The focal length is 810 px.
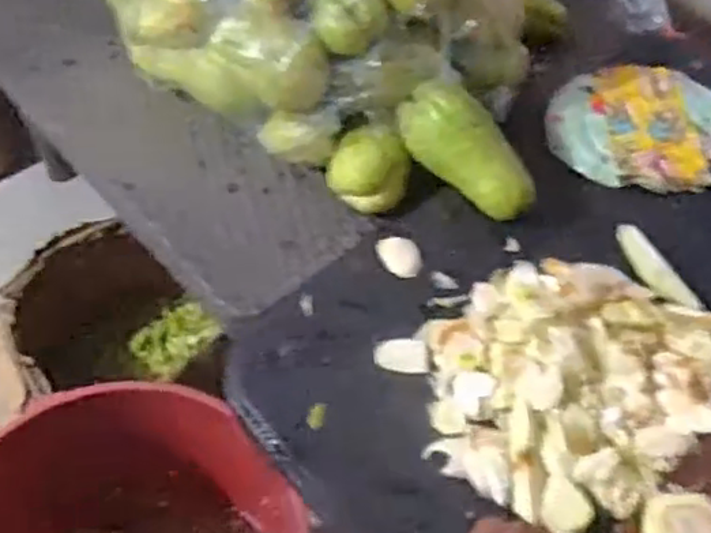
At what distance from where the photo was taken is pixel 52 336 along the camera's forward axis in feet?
4.62

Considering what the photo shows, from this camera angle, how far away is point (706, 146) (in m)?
0.97

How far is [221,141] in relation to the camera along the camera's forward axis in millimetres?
1017

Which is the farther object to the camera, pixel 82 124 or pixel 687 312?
pixel 82 124

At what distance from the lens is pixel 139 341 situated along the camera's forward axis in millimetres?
1500

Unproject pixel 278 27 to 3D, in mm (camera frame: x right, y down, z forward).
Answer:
(-84, -260, 868)

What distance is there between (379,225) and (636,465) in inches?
14.02

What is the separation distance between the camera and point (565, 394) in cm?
73.2

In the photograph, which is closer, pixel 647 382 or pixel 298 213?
pixel 647 382

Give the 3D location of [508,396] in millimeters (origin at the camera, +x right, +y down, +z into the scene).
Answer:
(137, 116, 750)

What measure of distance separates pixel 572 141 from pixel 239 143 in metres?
0.40

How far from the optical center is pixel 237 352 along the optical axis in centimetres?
80.6

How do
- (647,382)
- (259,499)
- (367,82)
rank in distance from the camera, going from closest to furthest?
1. (647,382)
2. (367,82)
3. (259,499)

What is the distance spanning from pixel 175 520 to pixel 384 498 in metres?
0.57

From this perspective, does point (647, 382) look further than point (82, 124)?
No

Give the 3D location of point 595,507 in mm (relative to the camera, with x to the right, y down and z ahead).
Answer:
(199, 200, 706)

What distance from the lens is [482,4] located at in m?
0.91

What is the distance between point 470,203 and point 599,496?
32.2cm

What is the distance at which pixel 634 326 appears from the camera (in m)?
0.77

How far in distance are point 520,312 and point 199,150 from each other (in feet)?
1.52

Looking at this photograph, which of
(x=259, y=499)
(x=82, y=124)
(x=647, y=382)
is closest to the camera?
(x=647, y=382)

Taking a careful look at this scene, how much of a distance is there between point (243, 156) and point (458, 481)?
478mm

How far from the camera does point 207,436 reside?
1.23 metres
